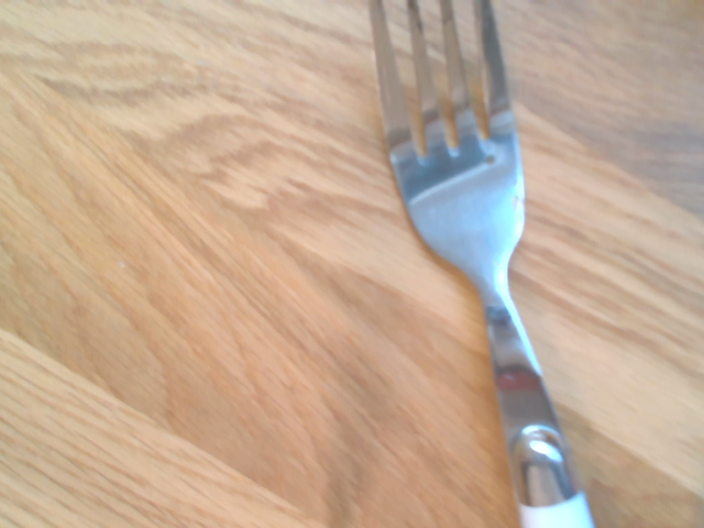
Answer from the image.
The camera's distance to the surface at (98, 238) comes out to 13.6 cm.
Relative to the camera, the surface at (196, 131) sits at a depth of 13.2 cm.
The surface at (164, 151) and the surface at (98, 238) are 2.2 cm apart.
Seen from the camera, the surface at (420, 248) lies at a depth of 13.4 cm.
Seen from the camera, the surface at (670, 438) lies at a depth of 13.8 cm.
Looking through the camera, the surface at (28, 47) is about 13.1 cm away.
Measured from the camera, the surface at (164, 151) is 13.3 cm away.
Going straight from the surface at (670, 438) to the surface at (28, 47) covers 15.0 cm.
